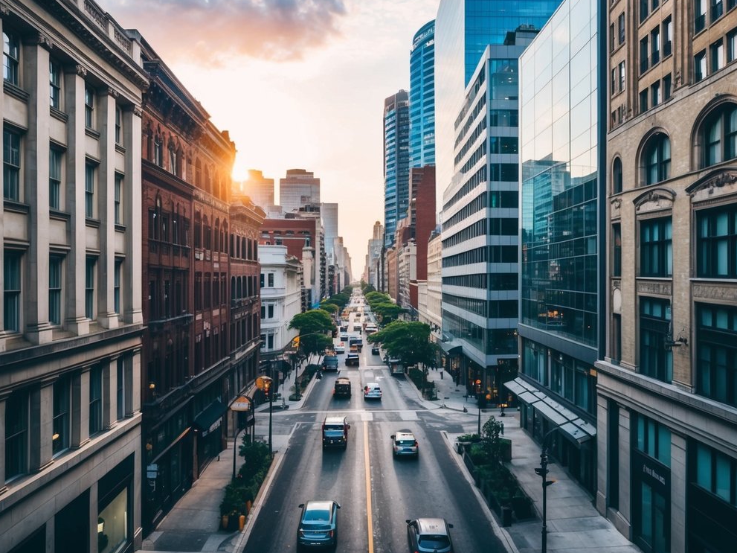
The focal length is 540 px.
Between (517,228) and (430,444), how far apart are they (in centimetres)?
2366

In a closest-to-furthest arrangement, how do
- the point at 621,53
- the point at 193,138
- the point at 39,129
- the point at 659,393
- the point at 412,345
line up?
the point at 39,129, the point at 659,393, the point at 621,53, the point at 193,138, the point at 412,345

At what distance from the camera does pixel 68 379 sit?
1921 cm

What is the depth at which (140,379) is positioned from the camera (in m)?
24.6

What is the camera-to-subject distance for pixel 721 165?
18.2 meters

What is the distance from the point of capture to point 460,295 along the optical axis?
6629 cm

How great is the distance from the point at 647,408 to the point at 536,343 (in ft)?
55.0

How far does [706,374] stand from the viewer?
19719 millimetres

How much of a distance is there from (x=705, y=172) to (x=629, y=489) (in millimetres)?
14308

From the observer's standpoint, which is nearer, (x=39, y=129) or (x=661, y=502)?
(x=39, y=129)

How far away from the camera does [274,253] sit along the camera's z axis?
66.6 metres

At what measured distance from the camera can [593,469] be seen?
28.8 m

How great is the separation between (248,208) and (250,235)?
440cm

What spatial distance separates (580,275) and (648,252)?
739 cm

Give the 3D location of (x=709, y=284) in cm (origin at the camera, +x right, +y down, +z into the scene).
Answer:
(1220, 29, 1923)

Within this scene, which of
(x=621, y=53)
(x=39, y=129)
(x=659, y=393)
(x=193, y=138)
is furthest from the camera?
(x=193, y=138)

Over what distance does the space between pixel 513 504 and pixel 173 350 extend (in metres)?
19.1

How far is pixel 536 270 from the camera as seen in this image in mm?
39946

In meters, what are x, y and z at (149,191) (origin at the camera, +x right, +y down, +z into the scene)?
(-10.62, -4.12, 26.27)

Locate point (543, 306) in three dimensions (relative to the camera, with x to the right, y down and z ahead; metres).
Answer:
(12.42, 2.12, 38.22)

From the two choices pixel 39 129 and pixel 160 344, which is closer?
pixel 39 129

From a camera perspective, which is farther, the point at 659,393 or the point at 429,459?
the point at 429,459

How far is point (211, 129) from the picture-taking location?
3547 centimetres
